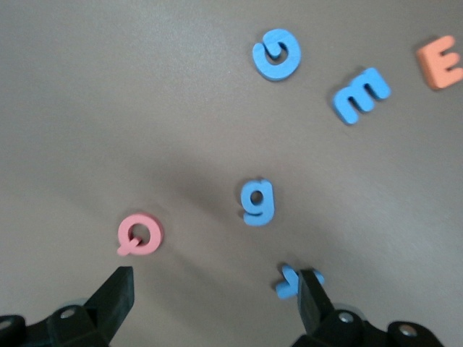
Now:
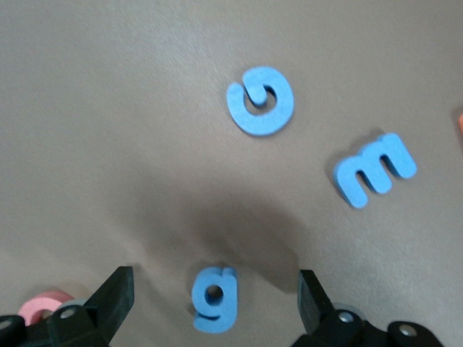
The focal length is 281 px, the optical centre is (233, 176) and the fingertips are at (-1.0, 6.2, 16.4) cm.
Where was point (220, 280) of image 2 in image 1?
[260, 186]
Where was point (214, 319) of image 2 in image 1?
[258, 215]
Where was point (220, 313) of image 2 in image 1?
[262, 210]
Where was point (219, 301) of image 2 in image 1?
[260, 202]
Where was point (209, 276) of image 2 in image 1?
[252, 184]
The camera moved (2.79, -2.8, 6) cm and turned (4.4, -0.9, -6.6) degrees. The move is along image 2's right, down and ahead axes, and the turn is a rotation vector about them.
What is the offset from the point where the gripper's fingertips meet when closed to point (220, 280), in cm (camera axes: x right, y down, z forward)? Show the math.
Match in image 1: (260, 186)
Lens distortion: small
Without the rotation = (260, 186) rotated by (-4.4, 0.9, 6.6) degrees = (262, 211)
Disparity in y = 211 − 280 = -69 px
Pixels from centre = 211 − 176 = 35 px
Depth = (focal length × move down − pixels from centre × move ahead) / disparity = (281 × (-2.8) − 35 × 6) / (-69) = (-786.8 − 210) / (-69) = -996.8 / (-69) = 14.4 cm
Right of the camera = (x − centre x) × depth / focal length = (220 − 233) × 14.4 / 281 = -0.7 cm
Down from the camera = (y − centre y) × depth / focal length = (280 − 176) × 14.4 / 281 = 5.3 cm
From the fingertips = (right, down, depth) − fingertips = (-0.7, 5.3, 14.4) − (-1.0, 6.2, 16.4) = (0.3, -0.9, -2.0) cm
Is that point where the fingertips would close? maybe
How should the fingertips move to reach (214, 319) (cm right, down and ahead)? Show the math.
Match in image 1: (258, 215)
Lens distortion: small
Without the rotation = (258, 215) rotated by (-4.4, 0.9, 6.6) degrees = (257, 240)
Disparity in y = 240 − 319 = -79 px
Pixels from centre = 240 − 176 = 64 px
Depth = (focal length × move down − pixels from centre × move ahead) / disparity = (281 × (-2.8) − 64 × 6) / (-79) = (-786.8 − 384) / (-79) = -1170.8 / (-79) = 14.8 cm
Right of the camera = (x − centre x) × depth / focal length = (214 − 233) × 14.8 / 281 = -1.0 cm
Down from the camera = (y − centre y) × depth / focal length = (319 − 176) × 14.8 / 281 = 7.5 cm
From the fingertips = (right, down, depth) − fingertips = (-1.0, 7.5, 14.8) − (-1.0, 6.2, 16.4) = (0.0, 1.3, -1.6) cm
Is that point where the fingertips would close? maybe
